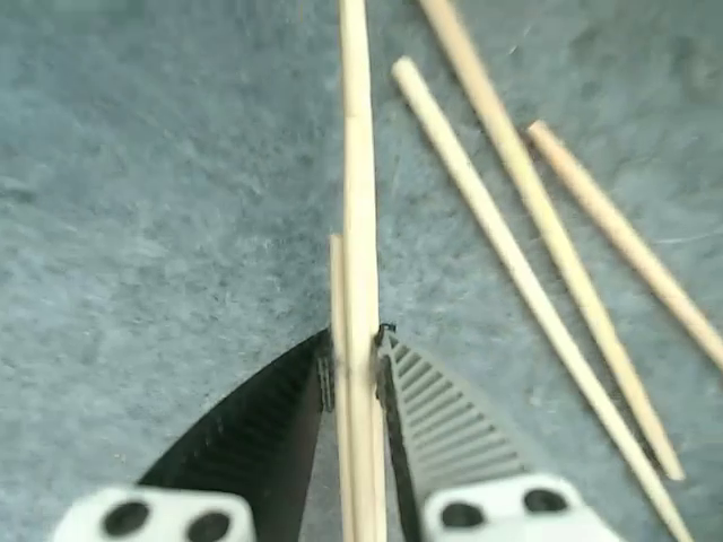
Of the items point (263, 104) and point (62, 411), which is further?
point (62, 411)

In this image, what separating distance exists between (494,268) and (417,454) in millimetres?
77

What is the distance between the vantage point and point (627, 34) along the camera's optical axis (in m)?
0.128

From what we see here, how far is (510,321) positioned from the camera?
0.156 m

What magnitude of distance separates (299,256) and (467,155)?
55 mm

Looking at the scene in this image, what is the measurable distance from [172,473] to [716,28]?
0.521 feet

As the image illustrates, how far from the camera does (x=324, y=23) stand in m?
0.128

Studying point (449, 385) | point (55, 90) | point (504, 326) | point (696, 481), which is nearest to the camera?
point (449, 385)

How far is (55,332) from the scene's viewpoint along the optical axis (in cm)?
15.8

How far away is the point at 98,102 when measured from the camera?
5.29 inches

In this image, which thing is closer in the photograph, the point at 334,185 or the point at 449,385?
the point at 449,385

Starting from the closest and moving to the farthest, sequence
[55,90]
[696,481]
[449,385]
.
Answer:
1. [449,385]
2. [55,90]
3. [696,481]

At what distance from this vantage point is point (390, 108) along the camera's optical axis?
5.31 inches

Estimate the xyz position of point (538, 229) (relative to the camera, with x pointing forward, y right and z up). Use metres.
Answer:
(0.146, 0.050, 0.012)

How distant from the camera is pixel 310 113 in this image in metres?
0.135

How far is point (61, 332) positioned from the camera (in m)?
0.158

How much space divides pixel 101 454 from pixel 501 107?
0.166 metres

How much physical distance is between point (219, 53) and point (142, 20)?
2.0cm

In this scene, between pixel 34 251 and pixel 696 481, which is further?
pixel 696 481

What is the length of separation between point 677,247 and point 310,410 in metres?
0.115

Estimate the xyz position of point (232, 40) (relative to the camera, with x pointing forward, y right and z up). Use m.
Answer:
(0.129, -0.033, 0.059)

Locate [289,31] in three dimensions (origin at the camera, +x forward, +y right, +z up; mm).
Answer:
(128, -18, 61)

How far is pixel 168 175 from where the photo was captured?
0.462 ft
